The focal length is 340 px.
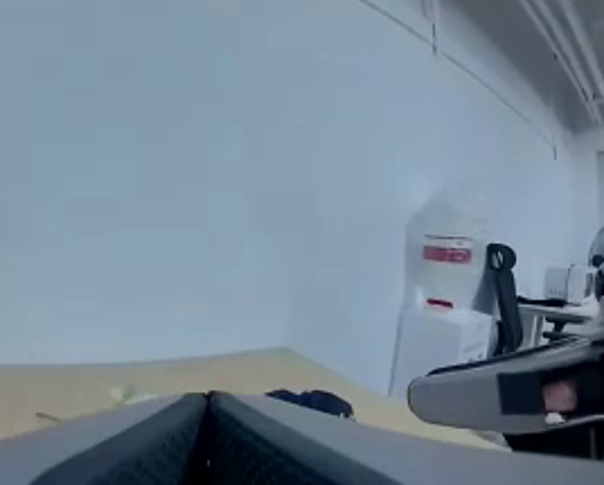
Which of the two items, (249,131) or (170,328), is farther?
(249,131)

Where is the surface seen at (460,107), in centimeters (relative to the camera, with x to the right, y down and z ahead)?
(101.5, -81.6, 204.8)

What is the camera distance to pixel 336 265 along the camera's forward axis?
137.5 centimetres

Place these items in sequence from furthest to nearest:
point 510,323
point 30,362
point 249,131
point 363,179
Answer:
point 510,323 → point 363,179 → point 249,131 → point 30,362

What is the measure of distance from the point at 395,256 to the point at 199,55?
1.190m

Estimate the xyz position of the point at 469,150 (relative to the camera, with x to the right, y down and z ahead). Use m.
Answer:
(1.070, -0.560, 2.107)

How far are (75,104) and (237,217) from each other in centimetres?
59.9

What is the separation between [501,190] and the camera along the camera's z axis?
2.455 metres

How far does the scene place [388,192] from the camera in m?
1.572

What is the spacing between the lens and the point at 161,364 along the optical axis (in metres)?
0.876

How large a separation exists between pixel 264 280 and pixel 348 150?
64.3cm

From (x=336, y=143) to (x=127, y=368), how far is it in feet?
3.609

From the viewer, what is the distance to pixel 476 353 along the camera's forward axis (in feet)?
5.269

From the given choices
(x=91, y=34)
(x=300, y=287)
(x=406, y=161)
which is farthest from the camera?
(x=406, y=161)

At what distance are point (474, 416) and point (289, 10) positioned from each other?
1421 millimetres

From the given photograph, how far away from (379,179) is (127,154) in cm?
107.1

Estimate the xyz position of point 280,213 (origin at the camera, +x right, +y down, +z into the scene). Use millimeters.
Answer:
(-72, -102, 1190)

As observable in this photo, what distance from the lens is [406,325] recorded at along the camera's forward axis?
1.653 metres

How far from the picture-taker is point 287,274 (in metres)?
1.220

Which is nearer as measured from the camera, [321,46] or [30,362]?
[30,362]

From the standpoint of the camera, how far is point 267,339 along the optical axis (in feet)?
3.866

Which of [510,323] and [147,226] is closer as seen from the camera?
[147,226]

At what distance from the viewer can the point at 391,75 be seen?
158.5cm
